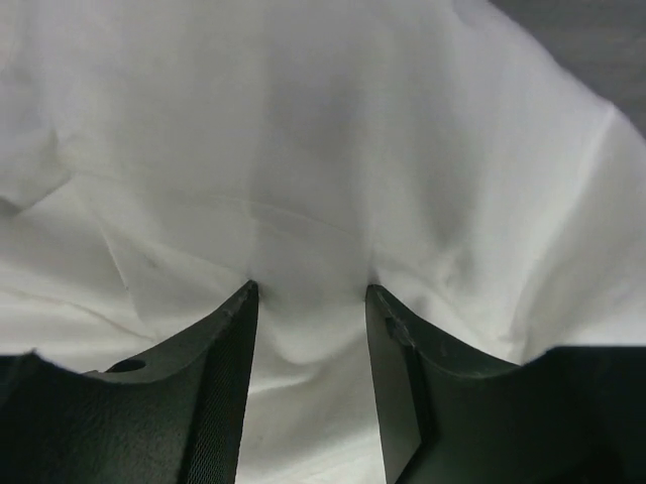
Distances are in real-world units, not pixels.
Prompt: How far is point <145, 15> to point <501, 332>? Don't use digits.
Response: One hundred sixty-one millimetres.

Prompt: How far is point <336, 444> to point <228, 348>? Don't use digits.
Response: Ninety-five millimetres.

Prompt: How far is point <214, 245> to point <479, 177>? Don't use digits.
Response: Ninety-four millimetres.

